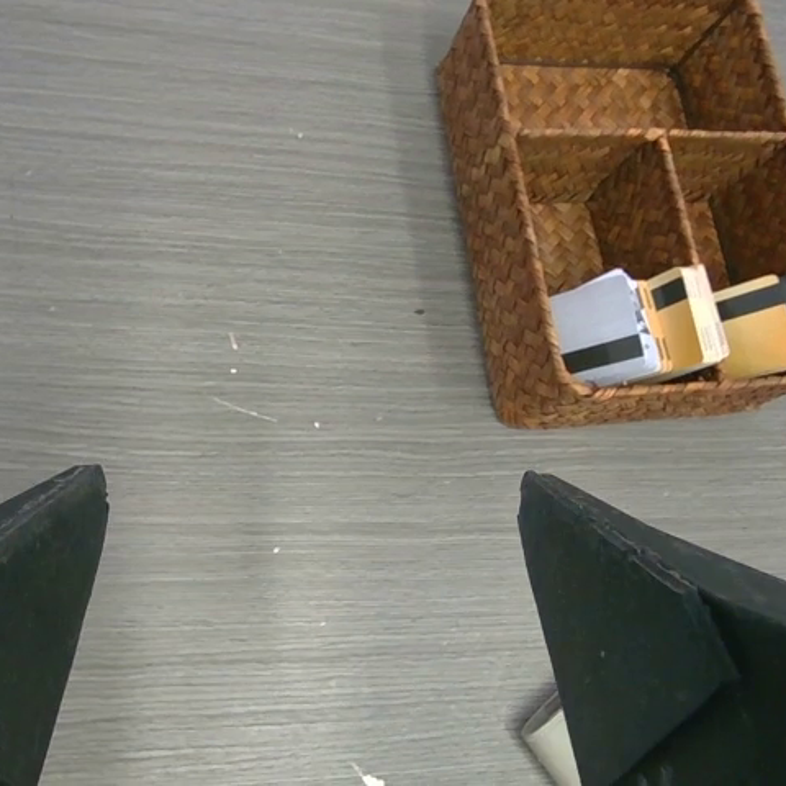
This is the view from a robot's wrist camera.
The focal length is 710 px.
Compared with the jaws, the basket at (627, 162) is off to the right.
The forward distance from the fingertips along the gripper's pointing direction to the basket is 29.8cm.
